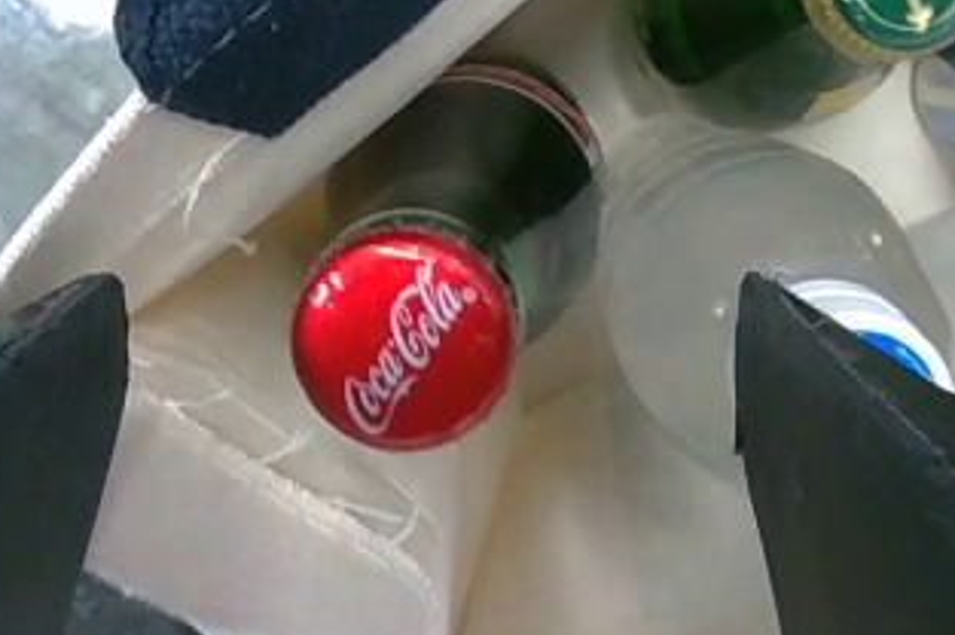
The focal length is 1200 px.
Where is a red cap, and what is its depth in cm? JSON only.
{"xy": [404, 328], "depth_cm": 14.0}
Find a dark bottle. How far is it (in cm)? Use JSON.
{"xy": [480, 178], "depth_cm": 19.8}
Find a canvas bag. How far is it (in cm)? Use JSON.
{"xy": [541, 590], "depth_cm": 26.7}
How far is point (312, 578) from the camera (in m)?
0.147
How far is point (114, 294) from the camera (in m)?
0.144
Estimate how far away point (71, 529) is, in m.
0.129
